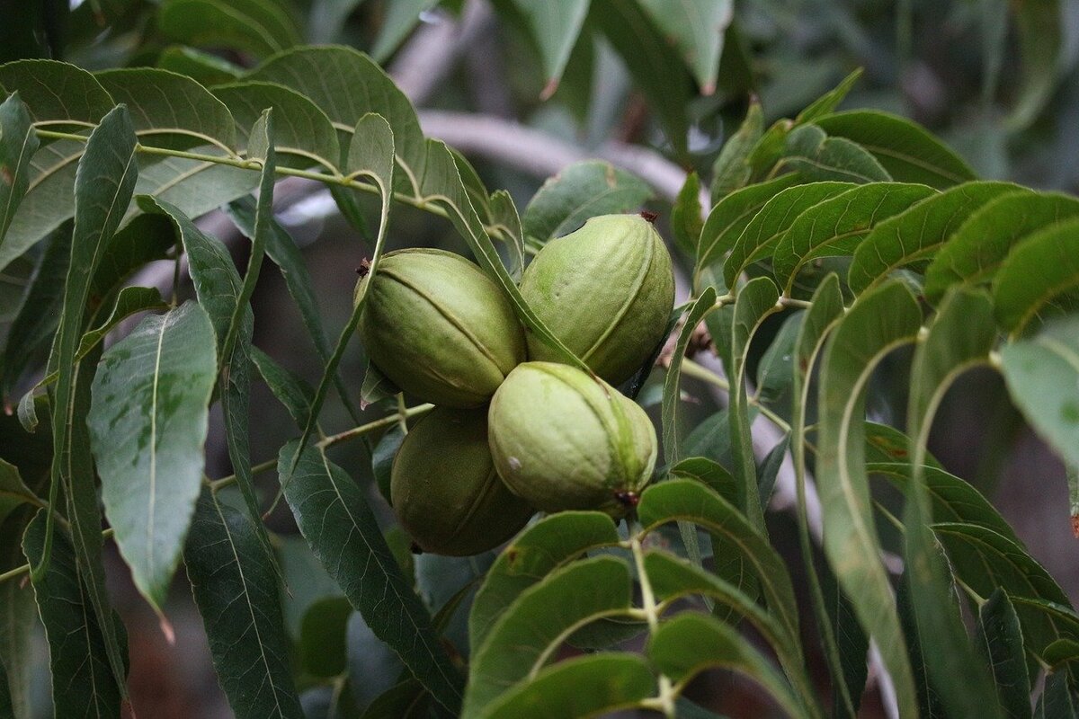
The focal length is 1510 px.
To grasp the cluster of four nuts, the gripper must open about 8.5 centimeters.
The real-world width of the unripe nut at column 603, row 295 is close to 3.7 centimeters.
The depth of the cluster of four nuts is 35.1 centimeters.
